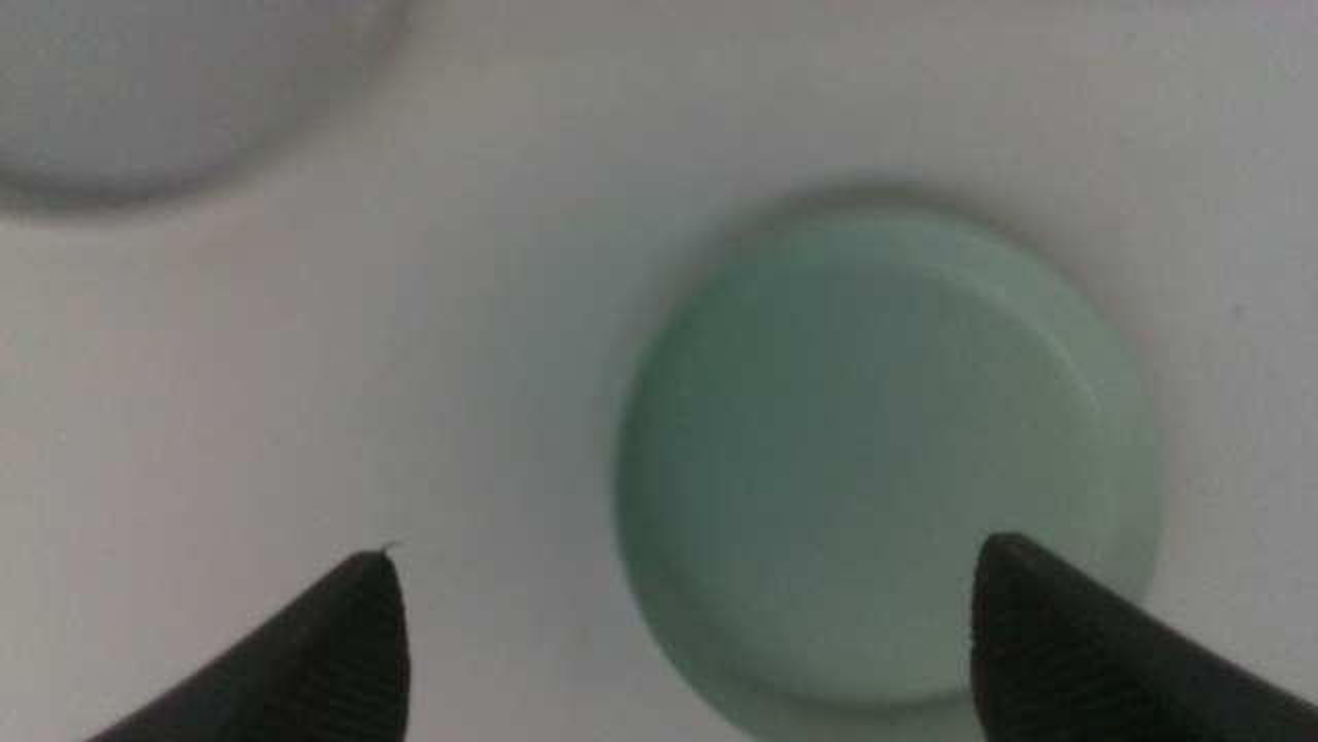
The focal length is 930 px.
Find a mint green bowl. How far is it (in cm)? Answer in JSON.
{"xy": [888, 458], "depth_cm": 31.7}
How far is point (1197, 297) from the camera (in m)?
0.33
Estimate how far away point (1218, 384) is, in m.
0.33
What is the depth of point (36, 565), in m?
0.29
